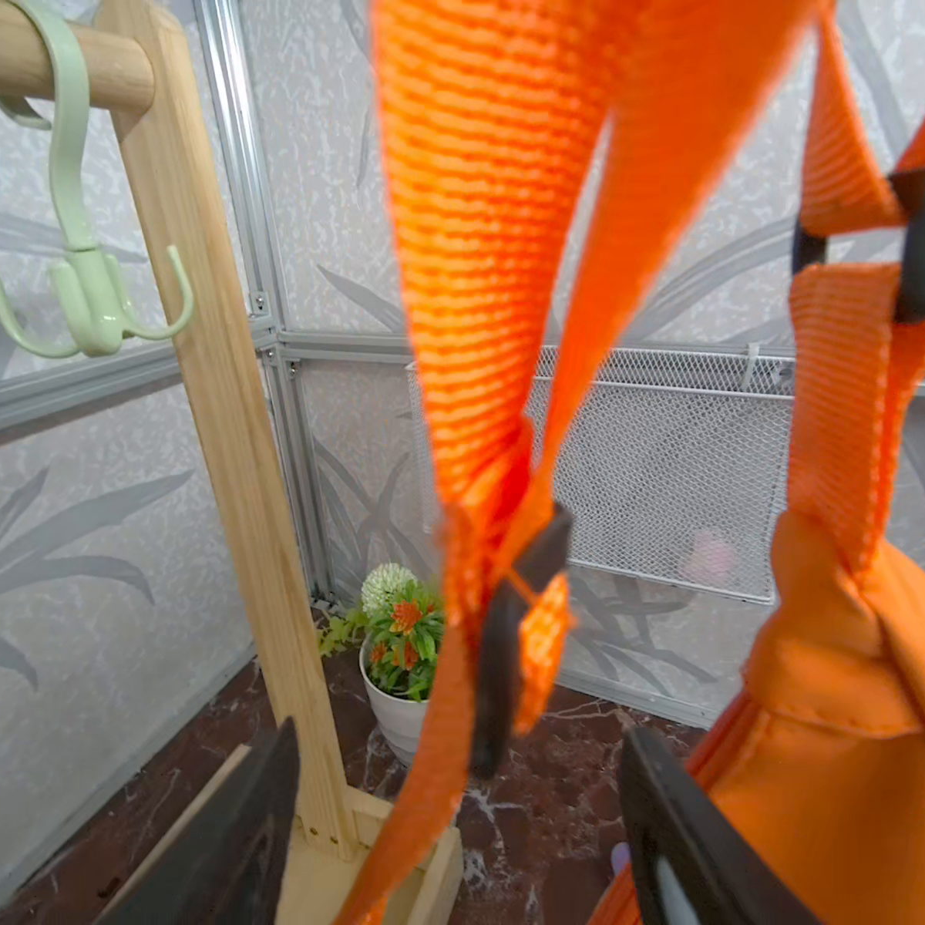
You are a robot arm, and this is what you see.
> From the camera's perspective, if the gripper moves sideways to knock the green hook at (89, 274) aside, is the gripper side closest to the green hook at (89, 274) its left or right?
left
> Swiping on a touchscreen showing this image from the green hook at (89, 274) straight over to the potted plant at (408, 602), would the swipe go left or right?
right
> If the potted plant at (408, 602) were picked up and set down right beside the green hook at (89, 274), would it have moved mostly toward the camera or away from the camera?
toward the camera
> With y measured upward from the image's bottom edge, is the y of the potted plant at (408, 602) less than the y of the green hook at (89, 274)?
yes
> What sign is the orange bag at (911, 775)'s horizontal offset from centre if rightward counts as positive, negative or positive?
positive
